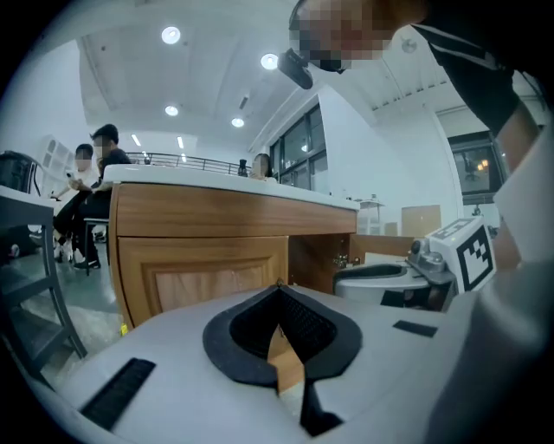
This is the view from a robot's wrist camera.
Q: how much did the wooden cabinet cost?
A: can't tell from the photo
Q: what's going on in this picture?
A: a fisheye view from a gripper shows a wooden cabinet with a pale top in a bright room, with someone leaning in at the upper right and people sitting in the background.
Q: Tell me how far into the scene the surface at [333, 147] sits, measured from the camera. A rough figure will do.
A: The surface at [333, 147] sits about 2.7 m away.
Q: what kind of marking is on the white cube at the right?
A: it has a blocky black and white pattern, like a printed square code.
